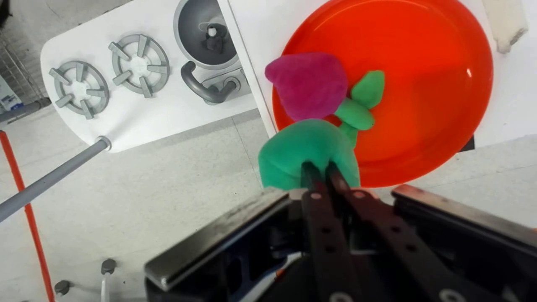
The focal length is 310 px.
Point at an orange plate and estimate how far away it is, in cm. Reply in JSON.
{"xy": [416, 39], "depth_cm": 26.2}
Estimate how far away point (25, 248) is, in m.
1.592
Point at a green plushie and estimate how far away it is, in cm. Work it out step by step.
Location: (312, 141)
Endpoints: (258, 156), (353, 152)
Size in the image = √((353 − 258)² + (156 − 152)²) = 95 px
True size ≈ 5.5 cm
Distance = focal length × true size / size in the image = 310 × 5.5 / 95 = 17.9 cm
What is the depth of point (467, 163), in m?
1.154
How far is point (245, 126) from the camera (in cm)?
119.9
